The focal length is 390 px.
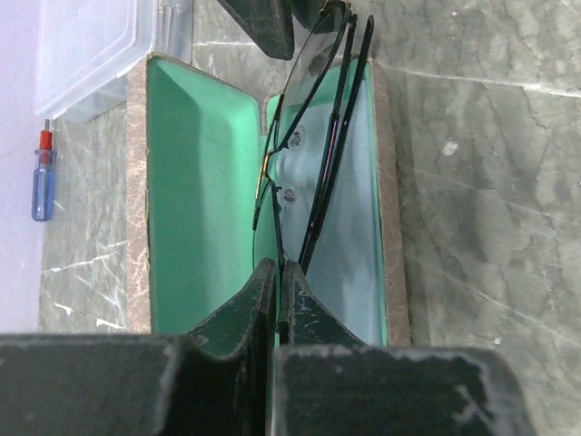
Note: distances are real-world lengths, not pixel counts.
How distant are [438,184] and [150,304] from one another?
12.1 cm

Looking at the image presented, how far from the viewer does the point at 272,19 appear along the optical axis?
148mm

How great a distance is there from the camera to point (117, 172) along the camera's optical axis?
35.4 cm

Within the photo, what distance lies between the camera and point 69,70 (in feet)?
1.071

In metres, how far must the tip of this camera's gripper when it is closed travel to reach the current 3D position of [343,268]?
0.036

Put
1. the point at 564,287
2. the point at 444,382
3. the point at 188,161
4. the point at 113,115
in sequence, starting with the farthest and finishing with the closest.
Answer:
the point at 113,115
the point at 188,161
the point at 564,287
the point at 444,382

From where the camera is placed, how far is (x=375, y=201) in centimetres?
16.3

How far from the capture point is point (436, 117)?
0.161 metres

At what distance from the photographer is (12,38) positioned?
17.84 inches

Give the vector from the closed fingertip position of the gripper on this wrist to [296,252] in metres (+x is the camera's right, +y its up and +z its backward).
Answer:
(0.005, 0.003, -0.031)

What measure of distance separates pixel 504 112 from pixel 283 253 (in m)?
0.107

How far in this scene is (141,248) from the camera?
0.148m

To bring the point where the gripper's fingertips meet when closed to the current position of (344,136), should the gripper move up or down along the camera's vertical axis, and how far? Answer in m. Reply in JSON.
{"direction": "up", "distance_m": 0.055}

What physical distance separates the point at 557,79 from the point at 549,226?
5.1cm

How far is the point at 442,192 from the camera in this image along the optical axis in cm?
15.7

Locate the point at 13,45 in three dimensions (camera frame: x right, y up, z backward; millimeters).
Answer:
(-318, 197, -453)

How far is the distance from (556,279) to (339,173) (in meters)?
0.093

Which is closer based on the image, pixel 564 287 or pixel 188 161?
pixel 564 287

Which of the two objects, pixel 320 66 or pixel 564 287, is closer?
pixel 564 287

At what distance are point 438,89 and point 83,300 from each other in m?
0.368

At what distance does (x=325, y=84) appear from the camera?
0.183m

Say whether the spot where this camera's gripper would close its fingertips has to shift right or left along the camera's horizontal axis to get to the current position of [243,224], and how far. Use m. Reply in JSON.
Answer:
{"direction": "left", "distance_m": 0.021}

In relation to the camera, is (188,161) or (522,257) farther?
(188,161)

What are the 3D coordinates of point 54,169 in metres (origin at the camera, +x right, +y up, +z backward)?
(-0.276, 0.057, -0.460)

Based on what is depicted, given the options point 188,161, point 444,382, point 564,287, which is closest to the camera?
point 444,382

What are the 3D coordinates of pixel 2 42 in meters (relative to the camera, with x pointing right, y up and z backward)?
(-0.325, 0.198, -0.445)
